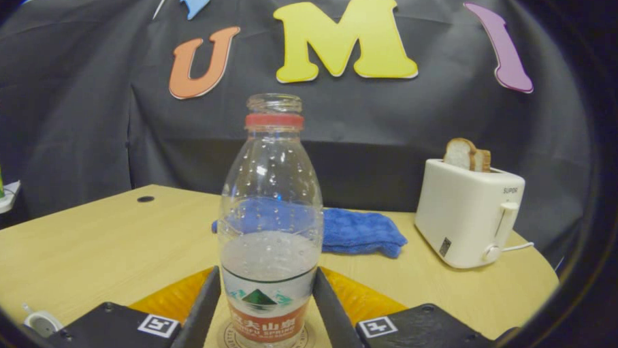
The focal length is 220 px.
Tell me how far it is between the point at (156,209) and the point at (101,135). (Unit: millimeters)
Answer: 668 millimeters
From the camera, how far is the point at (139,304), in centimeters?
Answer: 6.4 centimeters
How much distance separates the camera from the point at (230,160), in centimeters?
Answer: 62.4 centimeters
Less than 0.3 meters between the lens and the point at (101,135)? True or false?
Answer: false
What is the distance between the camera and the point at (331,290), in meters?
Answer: 0.107 meters
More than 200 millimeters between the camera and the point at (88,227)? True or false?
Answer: true
